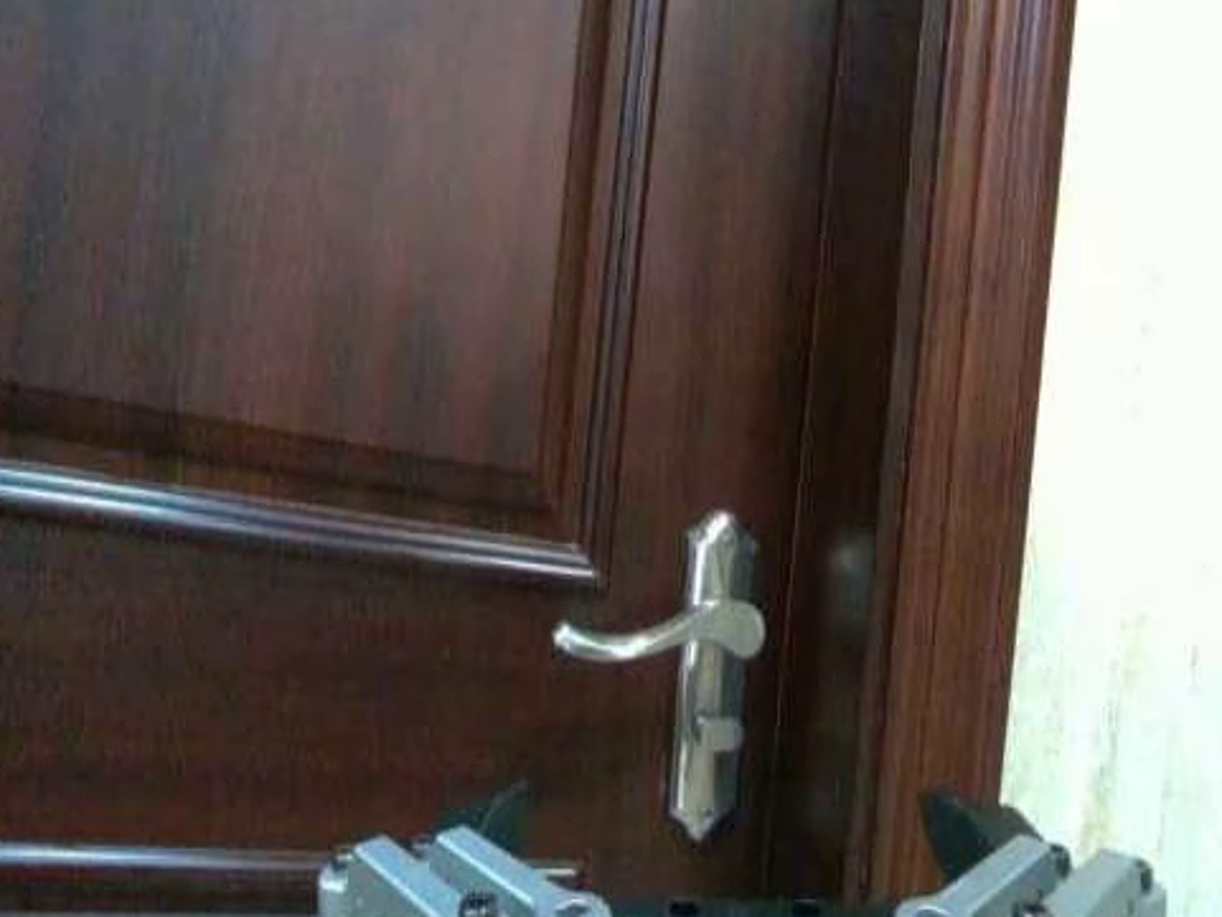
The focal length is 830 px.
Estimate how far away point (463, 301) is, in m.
0.459
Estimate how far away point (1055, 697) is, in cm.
46.2
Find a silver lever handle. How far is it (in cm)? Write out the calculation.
Position in the image: (727, 623)
Opposite edges: (554, 635), (762, 627)
Size in pixels = √((762 - 554)² + (635 - 627)²) = 208 px
Real size ≈ 11.5 cm
Depth = focal length × real size / size in pixels = 830 × 11.5 / 208 = 45.9 cm
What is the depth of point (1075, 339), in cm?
46.3
